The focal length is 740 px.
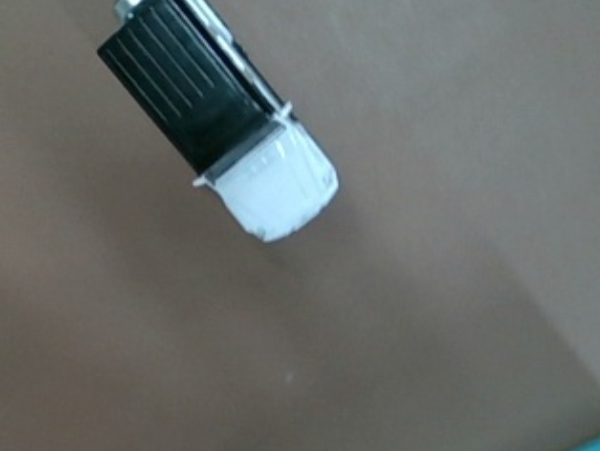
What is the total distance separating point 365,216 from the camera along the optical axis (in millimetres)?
386

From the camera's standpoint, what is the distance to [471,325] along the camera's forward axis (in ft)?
1.310

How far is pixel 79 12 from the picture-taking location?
0.360 meters

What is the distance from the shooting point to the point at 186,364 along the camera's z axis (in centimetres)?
40.1

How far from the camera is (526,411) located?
41.0cm

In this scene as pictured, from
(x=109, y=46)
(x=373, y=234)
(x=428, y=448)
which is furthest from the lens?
(x=428, y=448)

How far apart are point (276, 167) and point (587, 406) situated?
0.715 ft

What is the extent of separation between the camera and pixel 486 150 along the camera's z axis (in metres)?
0.380

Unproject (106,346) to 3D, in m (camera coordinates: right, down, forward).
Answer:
(-0.108, 0.067, 0.397)

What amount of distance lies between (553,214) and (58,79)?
25.5cm

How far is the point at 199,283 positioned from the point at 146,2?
0.474 feet

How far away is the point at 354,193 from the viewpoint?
15.07 inches

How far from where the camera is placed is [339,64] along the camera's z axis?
369 mm

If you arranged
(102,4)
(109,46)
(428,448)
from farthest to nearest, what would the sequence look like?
(428,448)
(102,4)
(109,46)

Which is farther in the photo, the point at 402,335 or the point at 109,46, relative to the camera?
the point at 402,335

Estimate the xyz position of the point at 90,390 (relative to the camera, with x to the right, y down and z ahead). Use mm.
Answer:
(-119, 94, 403)

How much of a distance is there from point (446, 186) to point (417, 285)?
52 mm

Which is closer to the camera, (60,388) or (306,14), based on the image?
(306,14)

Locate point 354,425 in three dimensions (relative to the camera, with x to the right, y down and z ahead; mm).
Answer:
(30, 111, 411)

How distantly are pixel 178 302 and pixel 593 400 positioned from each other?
0.226m

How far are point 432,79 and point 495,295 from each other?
0.374ft

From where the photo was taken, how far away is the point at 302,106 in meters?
0.373

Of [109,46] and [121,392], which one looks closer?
[109,46]
